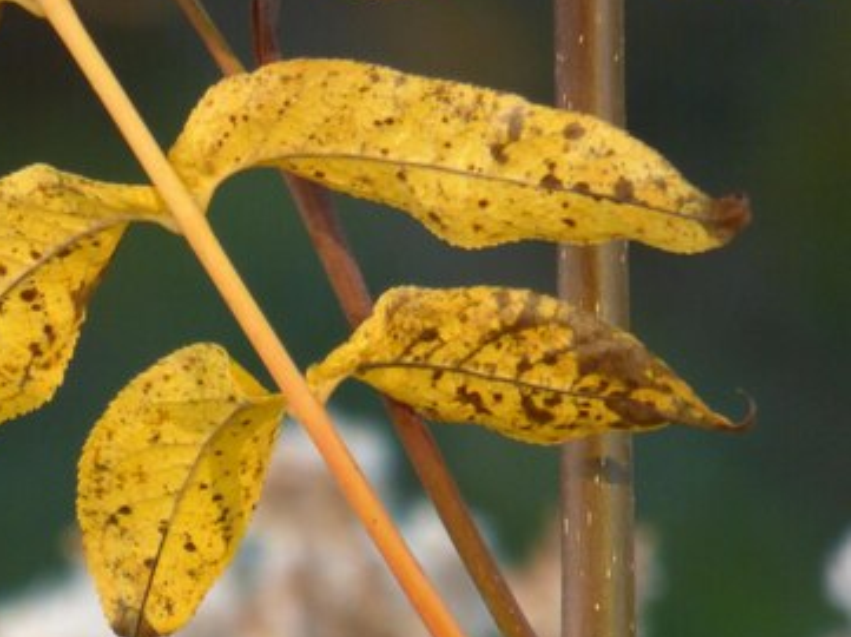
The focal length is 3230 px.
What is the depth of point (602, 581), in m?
0.382
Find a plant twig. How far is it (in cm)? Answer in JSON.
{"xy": [354, 314], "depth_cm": 37.4}
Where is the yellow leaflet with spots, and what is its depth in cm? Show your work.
Position in the image: (449, 159)
Edge pixels: (194, 112), (746, 215)
Span in the image = sqrt((746 - 194)^2 + (215 - 112)^2) = 562 px
Physical span: about 6.0 cm
Distance from the camera = focal length * physical span / span in the image = 3230 * 6.0 / 562 = 34.5 cm
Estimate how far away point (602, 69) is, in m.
0.392
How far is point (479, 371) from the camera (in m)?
0.353
